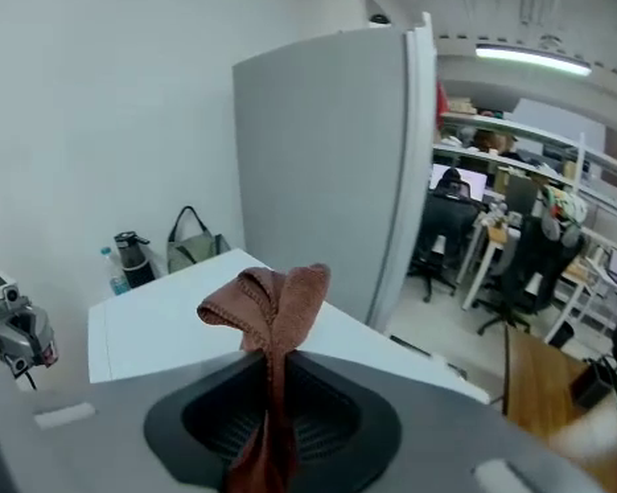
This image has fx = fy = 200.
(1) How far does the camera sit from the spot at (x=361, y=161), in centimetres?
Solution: The camera is 44.9 centimetres from the spot at (x=361, y=161).
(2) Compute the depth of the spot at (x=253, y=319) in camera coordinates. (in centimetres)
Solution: Roughly 10.1 centimetres from the viewpoint.
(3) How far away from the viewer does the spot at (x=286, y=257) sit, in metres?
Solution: The spot at (x=286, y=257) sits about 0.671 metres away.
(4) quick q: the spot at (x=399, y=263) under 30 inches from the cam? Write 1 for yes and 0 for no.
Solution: 1
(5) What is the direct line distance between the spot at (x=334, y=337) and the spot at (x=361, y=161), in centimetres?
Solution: Just about 39.0 centimetres.
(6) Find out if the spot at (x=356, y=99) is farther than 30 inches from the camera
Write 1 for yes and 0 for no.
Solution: 0
